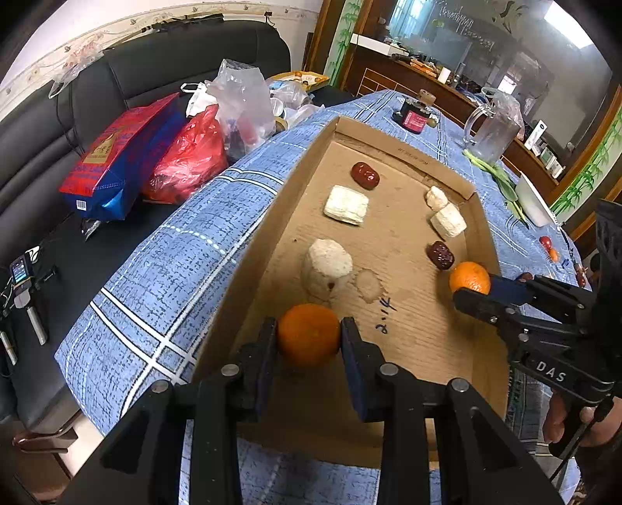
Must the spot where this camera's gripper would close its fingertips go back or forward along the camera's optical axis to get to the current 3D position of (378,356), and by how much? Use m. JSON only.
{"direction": "back", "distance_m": 0.047}

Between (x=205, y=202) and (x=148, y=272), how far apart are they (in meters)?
0.08

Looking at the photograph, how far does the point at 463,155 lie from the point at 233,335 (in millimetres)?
549

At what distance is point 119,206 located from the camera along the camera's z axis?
1.248ft

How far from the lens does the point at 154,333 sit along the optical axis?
10.8 cm

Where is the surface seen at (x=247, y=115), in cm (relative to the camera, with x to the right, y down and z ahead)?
(-17.7, -40.9, 56.5)

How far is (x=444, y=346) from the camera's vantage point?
15.9cm

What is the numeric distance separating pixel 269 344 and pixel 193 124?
592 millimetres

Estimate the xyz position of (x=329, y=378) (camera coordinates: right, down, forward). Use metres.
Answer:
(0.012, 0.070, 0.130)

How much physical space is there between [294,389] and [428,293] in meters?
0.13

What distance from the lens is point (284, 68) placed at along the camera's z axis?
933mm

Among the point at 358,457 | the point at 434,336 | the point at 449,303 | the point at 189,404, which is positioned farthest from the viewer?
the point at 449,303

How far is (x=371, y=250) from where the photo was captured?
7.35 inches

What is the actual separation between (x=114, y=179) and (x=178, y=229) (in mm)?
382

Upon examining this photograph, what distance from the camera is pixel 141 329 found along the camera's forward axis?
106 mm

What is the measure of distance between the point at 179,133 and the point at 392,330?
62.5 cm

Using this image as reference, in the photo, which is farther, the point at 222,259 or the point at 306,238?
the point at 306,238

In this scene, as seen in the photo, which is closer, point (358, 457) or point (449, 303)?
point (358, 457)

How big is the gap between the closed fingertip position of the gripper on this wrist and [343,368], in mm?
37

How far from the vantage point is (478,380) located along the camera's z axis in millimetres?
145

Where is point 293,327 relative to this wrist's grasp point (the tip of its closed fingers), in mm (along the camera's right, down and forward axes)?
(-7, -4, -24)

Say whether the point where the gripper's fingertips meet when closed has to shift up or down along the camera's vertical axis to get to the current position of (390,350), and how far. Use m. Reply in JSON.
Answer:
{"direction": "down", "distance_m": 0.025}

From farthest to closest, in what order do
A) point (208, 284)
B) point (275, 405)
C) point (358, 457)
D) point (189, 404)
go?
point (208, 284) → point (275, 405) → point (358, 457) → point (189, 404)

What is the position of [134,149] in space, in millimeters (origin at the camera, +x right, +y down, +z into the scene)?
(-379, -241, 369)

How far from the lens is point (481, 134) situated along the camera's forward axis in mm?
371

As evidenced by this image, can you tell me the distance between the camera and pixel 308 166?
0.19 metres

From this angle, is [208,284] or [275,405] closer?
[275,405]
